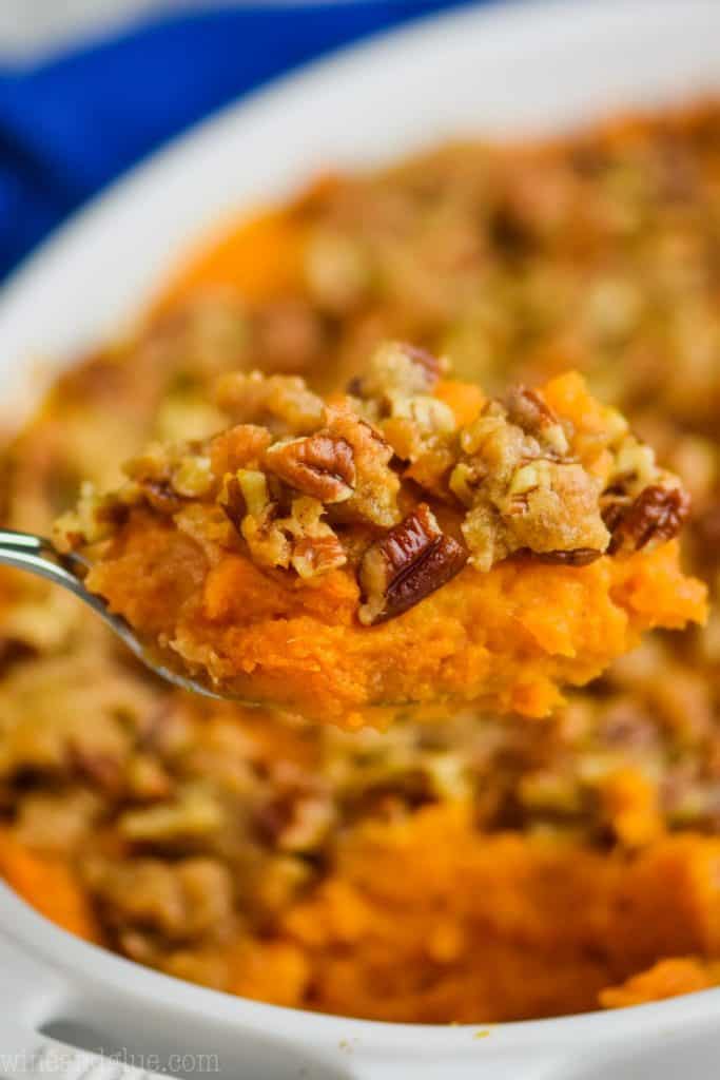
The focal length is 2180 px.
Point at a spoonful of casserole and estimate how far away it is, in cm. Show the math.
Location: (389, 542)
Edge pixels: (0, 558), (675, 537)
Size in pixels = sqrt((675 - 0)^2 + (558 - 537)^2) = 675 px
Real size ≈ 8.0 cm
Depth = focal length * real size / size in pixels = 2180 * 8.0 / 675 = 25.8 cm
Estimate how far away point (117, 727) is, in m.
0.312
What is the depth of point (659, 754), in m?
0.308
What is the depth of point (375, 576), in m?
0.250
